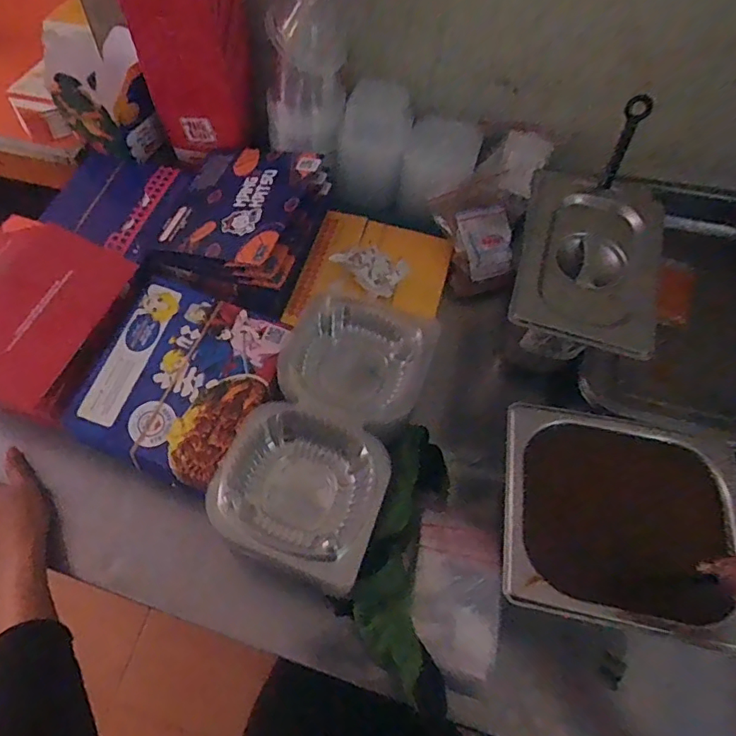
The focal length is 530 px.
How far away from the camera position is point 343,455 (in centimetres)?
46.0

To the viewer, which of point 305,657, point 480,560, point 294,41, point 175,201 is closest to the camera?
point 305,657

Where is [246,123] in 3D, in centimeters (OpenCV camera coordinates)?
(-14.9, -29.2, 61.8)

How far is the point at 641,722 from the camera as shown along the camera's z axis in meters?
0.465

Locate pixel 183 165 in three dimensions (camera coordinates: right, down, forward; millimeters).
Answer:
(-241, -260, 652)

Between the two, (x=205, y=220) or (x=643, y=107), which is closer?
(x=643, y=107)

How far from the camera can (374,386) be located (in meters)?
0.514

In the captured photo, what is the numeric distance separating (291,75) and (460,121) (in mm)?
201

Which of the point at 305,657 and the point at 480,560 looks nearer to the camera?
the point at 305,657

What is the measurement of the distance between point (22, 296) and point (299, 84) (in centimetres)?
37.0

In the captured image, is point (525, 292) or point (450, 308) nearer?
point (525, 292)

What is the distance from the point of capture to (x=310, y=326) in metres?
0.522

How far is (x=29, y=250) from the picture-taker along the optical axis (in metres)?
0.485

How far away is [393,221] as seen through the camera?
25.79 inches

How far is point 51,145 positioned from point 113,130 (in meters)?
0.128

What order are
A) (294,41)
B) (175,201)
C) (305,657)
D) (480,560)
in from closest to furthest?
(305,657)
(480,560)
(294,41)
(175,201)

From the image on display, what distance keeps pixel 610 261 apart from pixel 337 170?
0.325 m

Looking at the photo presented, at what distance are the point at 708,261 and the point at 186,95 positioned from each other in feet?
2.027

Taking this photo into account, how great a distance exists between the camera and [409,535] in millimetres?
476

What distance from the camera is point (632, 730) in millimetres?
460

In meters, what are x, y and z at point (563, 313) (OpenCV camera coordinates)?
(0.159, -0.045, 0.473)

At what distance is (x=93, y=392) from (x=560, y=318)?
416mm

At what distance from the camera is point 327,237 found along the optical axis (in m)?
0.627
